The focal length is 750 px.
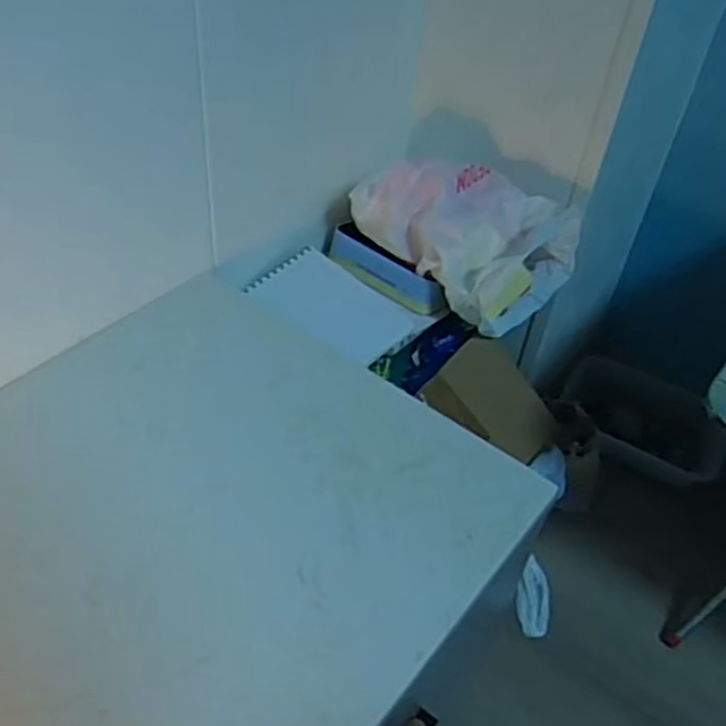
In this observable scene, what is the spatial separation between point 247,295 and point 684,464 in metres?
0.863

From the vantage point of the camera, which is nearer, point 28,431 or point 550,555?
point 28,431

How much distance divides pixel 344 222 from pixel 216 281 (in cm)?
21.3

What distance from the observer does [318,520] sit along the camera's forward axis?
0.694 metres

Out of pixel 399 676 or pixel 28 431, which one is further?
pixel 28 431

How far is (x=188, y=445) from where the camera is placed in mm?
742

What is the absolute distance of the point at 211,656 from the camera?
0.587 metres

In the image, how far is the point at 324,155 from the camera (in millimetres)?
1053

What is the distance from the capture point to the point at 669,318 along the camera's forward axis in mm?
1383

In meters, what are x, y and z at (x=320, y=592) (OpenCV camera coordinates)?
(-0.037, 0.197, 0.641)

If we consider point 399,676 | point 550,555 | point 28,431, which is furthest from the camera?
point 550,555

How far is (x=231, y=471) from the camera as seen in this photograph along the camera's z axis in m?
0.726

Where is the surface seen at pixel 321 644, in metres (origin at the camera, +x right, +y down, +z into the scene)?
(-0.034, 0.229, 0.605)

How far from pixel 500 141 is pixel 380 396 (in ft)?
1.510

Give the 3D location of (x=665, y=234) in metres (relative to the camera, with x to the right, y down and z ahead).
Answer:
(0.539, -0.229, 1.329)

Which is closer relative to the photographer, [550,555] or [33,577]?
[33,577]

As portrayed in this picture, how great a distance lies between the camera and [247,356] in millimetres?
844

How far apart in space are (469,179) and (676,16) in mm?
421

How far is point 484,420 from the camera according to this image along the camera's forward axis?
3.430 feet

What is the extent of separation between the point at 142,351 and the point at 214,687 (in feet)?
1.285

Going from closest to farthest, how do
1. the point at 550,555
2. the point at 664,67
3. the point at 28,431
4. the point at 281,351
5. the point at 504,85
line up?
the point at 28,431, the point at 281,351, the point at 504,85, the point at 664,67, the point at 550,555

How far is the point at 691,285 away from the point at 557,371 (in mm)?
285

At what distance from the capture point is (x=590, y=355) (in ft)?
4.954
